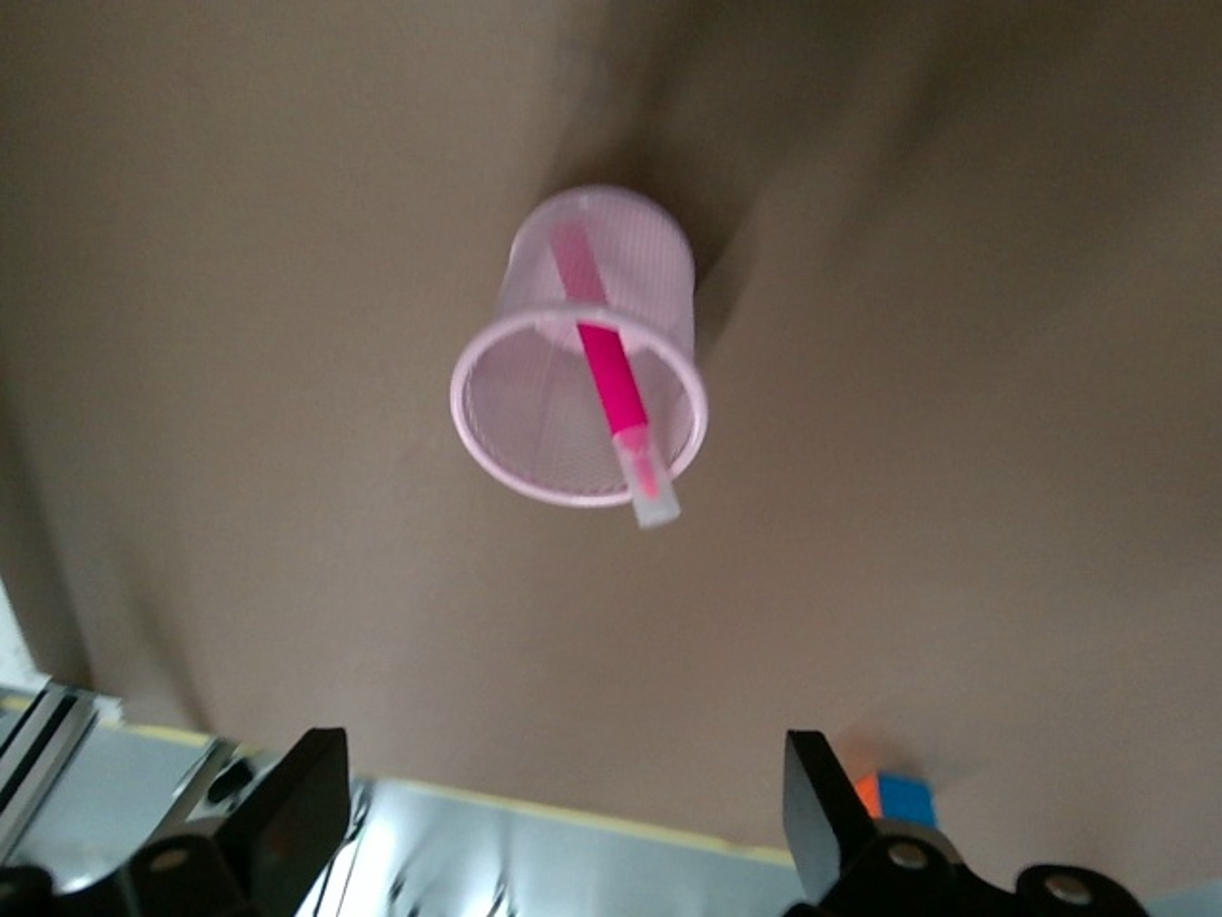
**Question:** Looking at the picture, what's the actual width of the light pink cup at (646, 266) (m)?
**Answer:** 0.069

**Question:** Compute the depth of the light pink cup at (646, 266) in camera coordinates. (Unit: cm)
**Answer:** 25.4

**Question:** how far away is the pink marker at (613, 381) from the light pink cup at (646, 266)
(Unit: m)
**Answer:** 0.041

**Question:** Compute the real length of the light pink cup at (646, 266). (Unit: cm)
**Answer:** 12.0

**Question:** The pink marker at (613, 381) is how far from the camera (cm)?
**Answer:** 26.4

